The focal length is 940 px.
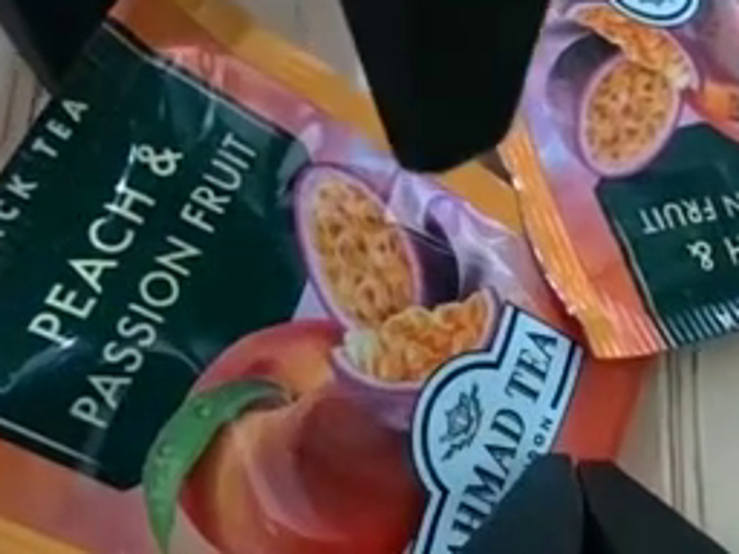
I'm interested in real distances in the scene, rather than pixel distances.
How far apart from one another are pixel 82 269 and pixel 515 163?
60mm

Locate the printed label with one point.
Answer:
[489,463]

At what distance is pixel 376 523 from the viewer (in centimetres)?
11.0

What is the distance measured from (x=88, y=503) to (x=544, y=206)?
0.234 feet

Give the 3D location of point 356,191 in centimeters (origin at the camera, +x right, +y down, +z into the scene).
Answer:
(-0.1, -1.1, 12.4)

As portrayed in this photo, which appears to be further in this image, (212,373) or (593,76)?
(593,76)

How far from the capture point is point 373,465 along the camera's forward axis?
0.112 meters

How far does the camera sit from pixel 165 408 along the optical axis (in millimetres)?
110

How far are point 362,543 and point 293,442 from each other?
14 mm

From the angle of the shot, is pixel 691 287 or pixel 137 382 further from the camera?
pixel 691 287

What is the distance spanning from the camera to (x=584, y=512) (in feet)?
0.285

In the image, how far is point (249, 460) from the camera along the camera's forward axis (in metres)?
0.110

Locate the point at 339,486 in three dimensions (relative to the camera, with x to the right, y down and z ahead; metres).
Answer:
(-0.003, 0.025, 0.111)

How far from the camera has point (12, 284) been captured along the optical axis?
11.1 cm

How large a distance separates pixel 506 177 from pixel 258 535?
60 millimetres

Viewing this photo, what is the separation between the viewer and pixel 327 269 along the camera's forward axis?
0.119m

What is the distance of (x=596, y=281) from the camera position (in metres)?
0.130
